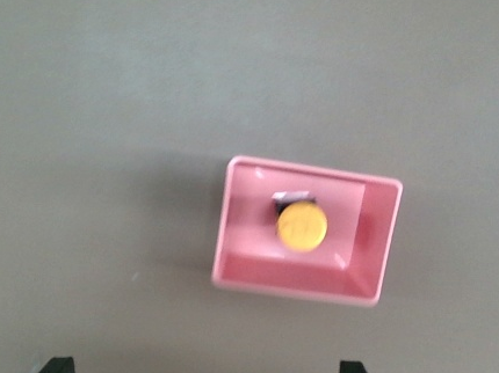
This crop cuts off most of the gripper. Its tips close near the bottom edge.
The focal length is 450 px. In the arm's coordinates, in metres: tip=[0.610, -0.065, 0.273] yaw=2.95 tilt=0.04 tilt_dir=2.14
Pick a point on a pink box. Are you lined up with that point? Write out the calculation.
Pink box: pixel (342, 271)
Spot straight below the gripper: (217, 244)
Error right in the picture ≈ 0.122 m
Error up in the picture ≈ -0.045 m
Picture right, in the arm's axes = (cos(yaw), sin(yaw)) = (cos(2.95), sin(2.95)) = (-0.982, 0.190)
Picture up, in the arm's axes = (-sin(yaw), cos(yaw)) = (-0.190, -0.982)
Move = error right · picture right + error up · picture up = 0.122 · (-0.982, 0.190) + (-0.045) · (-0.190, -0.982) = (-0.111, 0.067) m
Target = tip + move = (0.610, -0.065) + (-0.111, 0.067) = (0.499, 0.002) m
Distance to move = √((-0.111)² + 0.067²) = 0.130 m
Lined up (within 0.02 m)? 0.130 ≥ 0.02, so no
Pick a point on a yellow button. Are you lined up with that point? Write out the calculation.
Yellow button: pixel (301, 224)
Spot straight below the gripper: (217, 244)
Error right in the picture ≈ 0.067 m
Error up in the picture ≈ 0.018 m
Picture right, in the arm's axes = (cos(yaw), sin(yaw)) = (cos(2.95), sin(2.95)) = (-0.982, 0.190)
Picture up, in the arm's axes = (-sin(yaw), cos(yaw)) = (-0.190, -0.982)
Move = error right · picture right + error up · picture up = 0.067 · (-0.982, 0.190) + 0.018 · (-0.190, -0.982) = (-0.069, -0.005) m
Target = tip + move = (0.610, -0.065) + (-0.069, -0.005) = (0.541, -0.070) m
Distance to move = √((-0.069)² + (-0.005)²) = 0.069 m
Lined up (within 0.02 m)? 0.069 ≥ 0.02, so no
